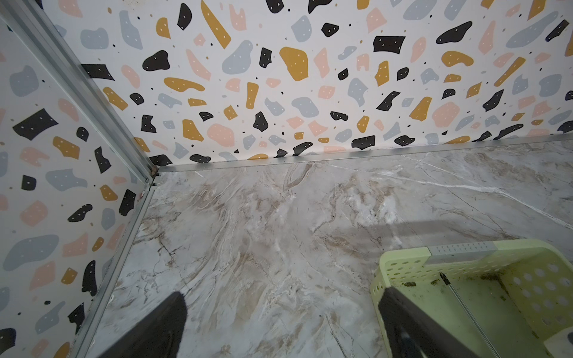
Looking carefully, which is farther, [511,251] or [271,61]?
[271,61]

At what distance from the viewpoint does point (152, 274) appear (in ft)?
1.07

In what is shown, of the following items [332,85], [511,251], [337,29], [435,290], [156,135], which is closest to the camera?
[511,251]

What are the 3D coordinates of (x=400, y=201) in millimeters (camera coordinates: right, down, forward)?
(222, 29, 382)

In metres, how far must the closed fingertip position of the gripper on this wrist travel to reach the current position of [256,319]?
0.23

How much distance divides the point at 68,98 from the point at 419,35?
0.59 metres

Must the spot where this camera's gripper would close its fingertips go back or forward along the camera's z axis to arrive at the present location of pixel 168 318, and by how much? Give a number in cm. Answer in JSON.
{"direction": "back", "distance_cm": 1.7}

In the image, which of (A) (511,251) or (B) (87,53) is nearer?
(A) (511,251)

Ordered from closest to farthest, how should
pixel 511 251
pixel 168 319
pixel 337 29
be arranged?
pixel 168 319
pixel 511 251
pixel 337 29

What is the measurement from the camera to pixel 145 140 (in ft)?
1.46

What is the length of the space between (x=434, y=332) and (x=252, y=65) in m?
0.39

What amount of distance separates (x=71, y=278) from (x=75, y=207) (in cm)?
10.7

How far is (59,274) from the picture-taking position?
307 millimetres

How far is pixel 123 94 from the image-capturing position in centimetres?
36.9

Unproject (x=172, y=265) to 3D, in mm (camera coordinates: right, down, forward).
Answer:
(-183, 123, 332)

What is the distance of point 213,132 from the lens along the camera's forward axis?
44.0 centimetres

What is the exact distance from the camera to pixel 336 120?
0.44 m

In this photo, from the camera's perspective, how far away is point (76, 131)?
0.35 m

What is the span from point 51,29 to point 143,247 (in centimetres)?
33.3

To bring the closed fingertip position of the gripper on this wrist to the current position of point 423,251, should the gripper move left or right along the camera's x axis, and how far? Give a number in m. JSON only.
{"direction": "right", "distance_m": 0.168}

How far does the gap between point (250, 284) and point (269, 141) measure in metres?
0.29

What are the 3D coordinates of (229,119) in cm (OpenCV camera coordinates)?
(-11.3, -12.9, 42.0)

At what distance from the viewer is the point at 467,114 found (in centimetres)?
44.2

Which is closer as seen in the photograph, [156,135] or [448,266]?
[448,266]

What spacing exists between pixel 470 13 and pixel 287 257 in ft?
1.51

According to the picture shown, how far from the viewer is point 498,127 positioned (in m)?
0.47

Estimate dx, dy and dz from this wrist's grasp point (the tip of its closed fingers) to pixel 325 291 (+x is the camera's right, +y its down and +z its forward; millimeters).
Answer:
(62, 95, 202)
